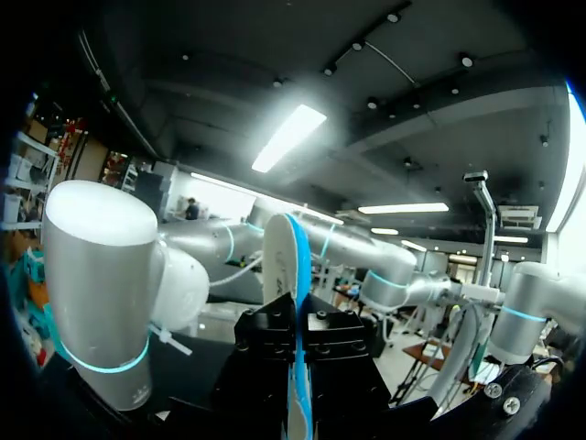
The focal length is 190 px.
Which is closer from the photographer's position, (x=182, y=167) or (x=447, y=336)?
(x=447, y=336)

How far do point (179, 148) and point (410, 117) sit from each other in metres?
5.91

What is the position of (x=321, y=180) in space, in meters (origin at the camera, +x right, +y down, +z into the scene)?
(0.665, -1.257, 5.236)

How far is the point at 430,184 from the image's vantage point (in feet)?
12.93

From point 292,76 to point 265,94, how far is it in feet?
1.88

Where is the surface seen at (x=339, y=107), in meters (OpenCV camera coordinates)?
(0.601, -1.707, 2.394)

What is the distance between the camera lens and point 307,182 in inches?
225.73

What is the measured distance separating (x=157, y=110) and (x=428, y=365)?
5481mm

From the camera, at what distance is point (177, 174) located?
4946 millimetres

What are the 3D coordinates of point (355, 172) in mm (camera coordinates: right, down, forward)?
(1348, -1229, 4263)

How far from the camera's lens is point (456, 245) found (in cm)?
519.1

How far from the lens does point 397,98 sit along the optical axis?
72.28 inches

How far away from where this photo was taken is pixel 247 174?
550.2cm

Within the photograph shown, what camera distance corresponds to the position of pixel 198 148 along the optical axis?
4.96 metres

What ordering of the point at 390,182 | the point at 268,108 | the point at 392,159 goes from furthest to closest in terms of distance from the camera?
the point at 390,182 > the point at 392,159 > the point at 268,108

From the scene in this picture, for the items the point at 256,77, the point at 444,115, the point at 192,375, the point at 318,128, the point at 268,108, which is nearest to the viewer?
the point at 192,375

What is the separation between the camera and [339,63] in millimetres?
1582

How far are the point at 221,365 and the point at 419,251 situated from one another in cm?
734.2

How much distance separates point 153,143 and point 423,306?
602.9cm

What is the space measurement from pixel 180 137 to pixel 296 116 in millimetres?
4514

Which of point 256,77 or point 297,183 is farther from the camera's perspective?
point 297,183

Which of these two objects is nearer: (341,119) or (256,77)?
(256,77)

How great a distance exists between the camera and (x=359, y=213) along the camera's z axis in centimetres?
626.4
